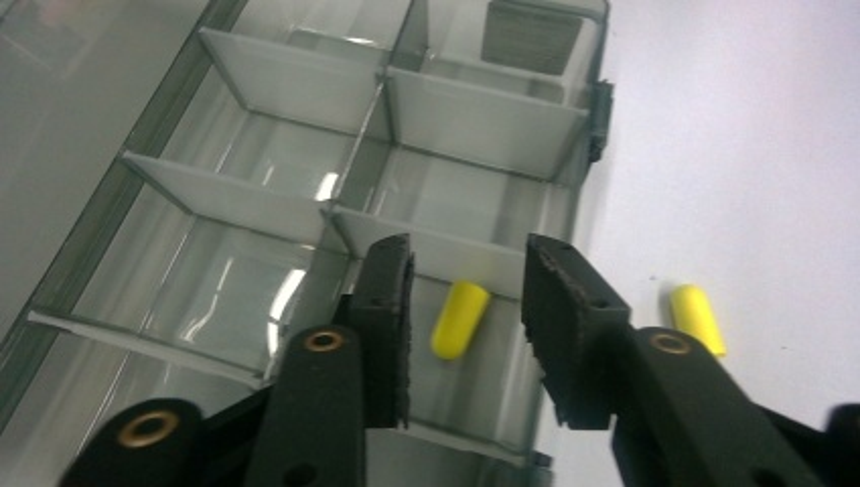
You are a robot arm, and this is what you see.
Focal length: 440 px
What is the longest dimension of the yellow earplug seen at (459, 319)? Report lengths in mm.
25 millimeters.
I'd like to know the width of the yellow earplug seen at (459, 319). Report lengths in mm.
11 millimeters.
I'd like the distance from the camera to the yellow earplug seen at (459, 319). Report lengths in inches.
5.4 inches.
